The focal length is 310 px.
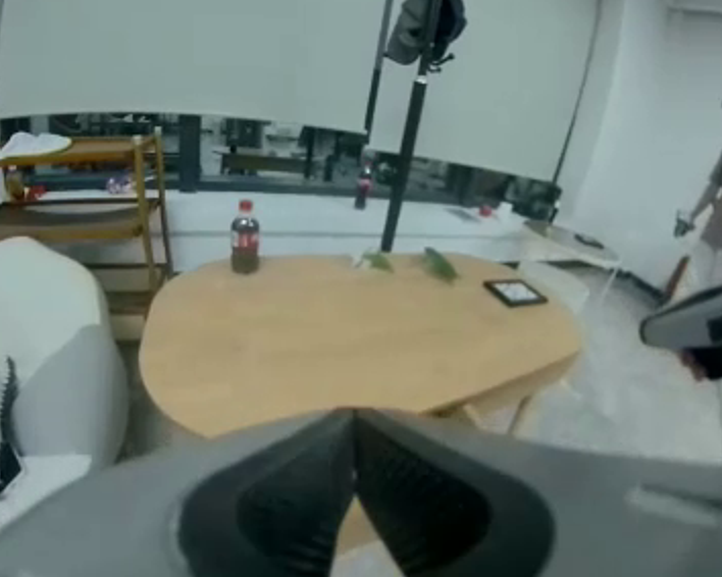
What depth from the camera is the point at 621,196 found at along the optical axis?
7.436 ft

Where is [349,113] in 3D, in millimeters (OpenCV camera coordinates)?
(-46, -813, 1288)

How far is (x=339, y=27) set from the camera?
1.05 meters

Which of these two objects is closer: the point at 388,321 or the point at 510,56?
the point at 388,321

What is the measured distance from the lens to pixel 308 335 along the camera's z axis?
496 mm

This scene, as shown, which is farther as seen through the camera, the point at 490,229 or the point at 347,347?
the point at 490,229

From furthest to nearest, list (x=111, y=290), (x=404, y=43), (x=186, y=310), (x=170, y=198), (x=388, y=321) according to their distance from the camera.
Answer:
(x=170, y=198)
(x=111, y=290)
(x=404, y=43)
(x=388, y=321)
(x=186, y=310)

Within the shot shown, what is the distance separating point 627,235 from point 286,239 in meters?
3.19

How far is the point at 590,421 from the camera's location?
1012mm

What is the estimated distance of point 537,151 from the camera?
188.9 cm

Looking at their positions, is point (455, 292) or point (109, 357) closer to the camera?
point (109, 357)

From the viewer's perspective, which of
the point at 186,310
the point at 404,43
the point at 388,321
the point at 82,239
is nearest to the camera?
the point at 186,310

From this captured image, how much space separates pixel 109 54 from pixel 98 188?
0.57 meters

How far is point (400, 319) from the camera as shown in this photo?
585 mm

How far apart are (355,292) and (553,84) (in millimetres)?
2149

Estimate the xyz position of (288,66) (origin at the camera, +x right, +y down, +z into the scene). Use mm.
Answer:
(-299, -931, 1074)

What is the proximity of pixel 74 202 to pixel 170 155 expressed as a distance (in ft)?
1.97

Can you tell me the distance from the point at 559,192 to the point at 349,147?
155.7 cm

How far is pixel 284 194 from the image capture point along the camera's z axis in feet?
4.78

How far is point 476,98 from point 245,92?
1239 millimetres

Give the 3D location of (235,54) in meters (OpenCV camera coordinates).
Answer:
(-0.501, -0.936, 0.969)

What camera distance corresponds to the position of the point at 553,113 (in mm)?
1769

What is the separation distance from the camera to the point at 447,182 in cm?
196.8
